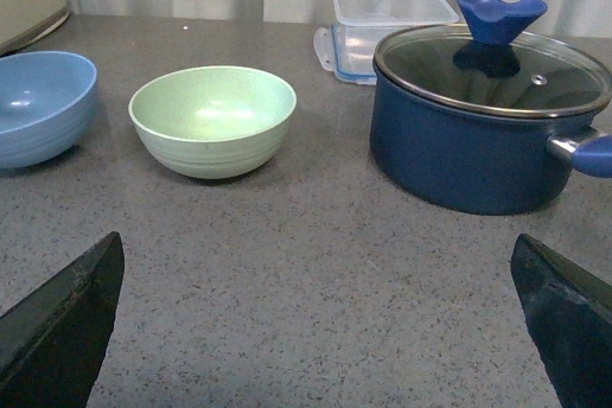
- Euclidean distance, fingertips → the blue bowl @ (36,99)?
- I estimate 42.0 cm.
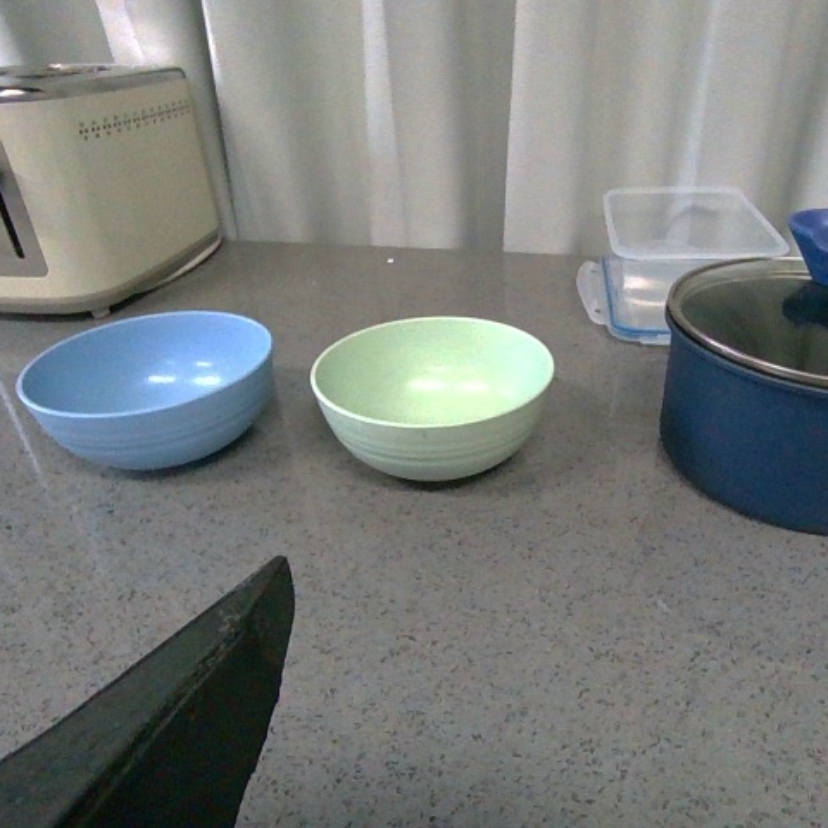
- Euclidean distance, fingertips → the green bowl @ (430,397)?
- I estimate 34.1 cm.
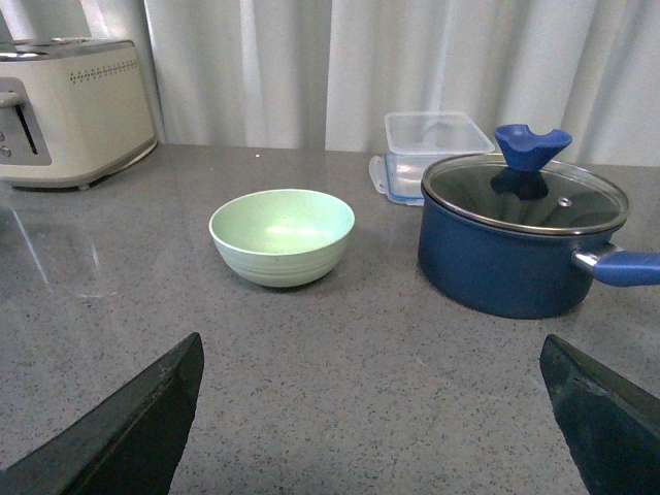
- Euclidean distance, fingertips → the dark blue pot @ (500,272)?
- I estimate 25.5 cm.
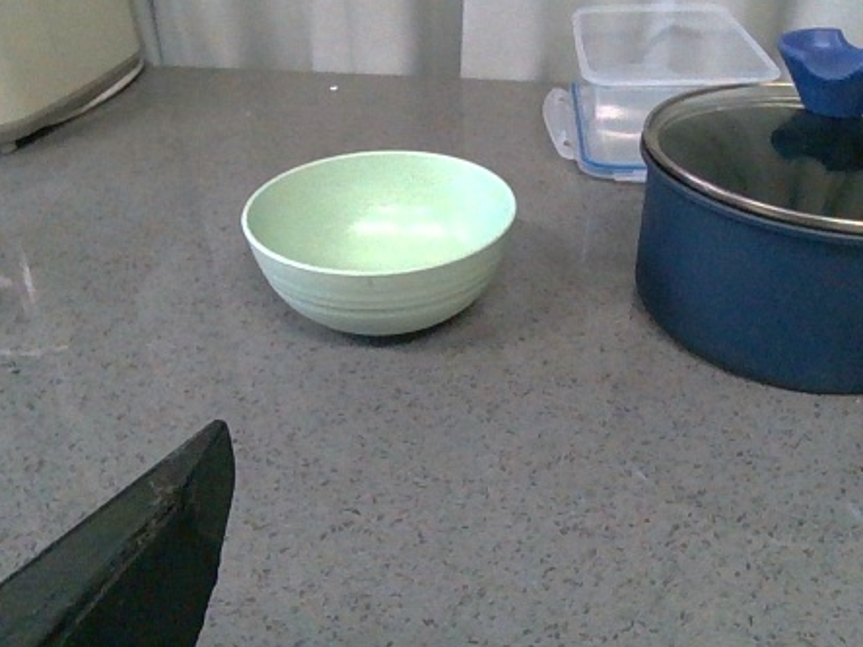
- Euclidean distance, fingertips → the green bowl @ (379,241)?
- I estimate 34.3 cm.
